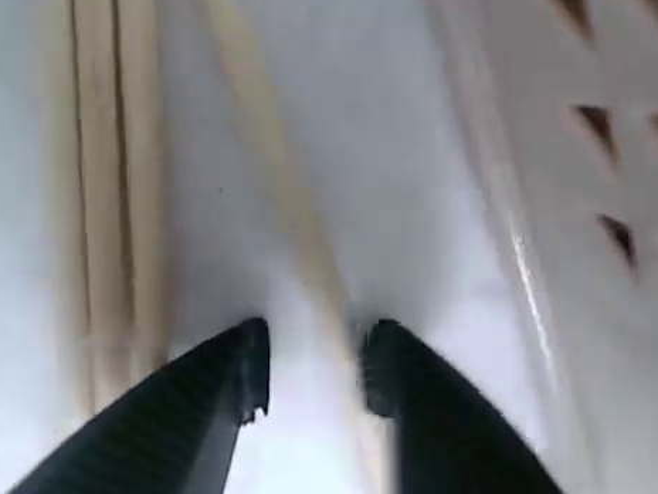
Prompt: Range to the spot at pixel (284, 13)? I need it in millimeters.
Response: 115 mm

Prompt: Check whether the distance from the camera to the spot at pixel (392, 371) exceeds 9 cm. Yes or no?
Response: yes

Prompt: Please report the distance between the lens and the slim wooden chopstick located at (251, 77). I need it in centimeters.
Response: 11.7 cm

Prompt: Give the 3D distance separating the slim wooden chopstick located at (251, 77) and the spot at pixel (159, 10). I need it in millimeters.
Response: 20 mm

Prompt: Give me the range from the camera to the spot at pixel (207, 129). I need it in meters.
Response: 0.119 m

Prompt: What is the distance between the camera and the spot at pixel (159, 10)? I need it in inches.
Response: 4.4 in

